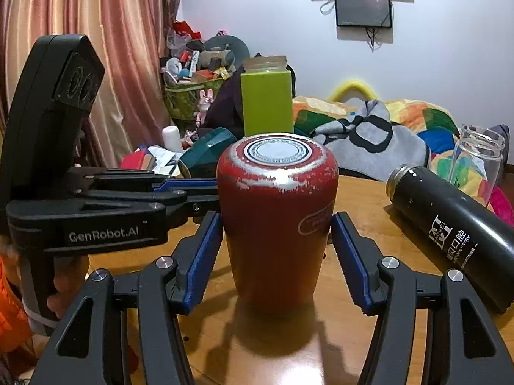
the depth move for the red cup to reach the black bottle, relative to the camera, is farther
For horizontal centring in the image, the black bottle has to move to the left.
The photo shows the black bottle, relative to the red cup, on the right.
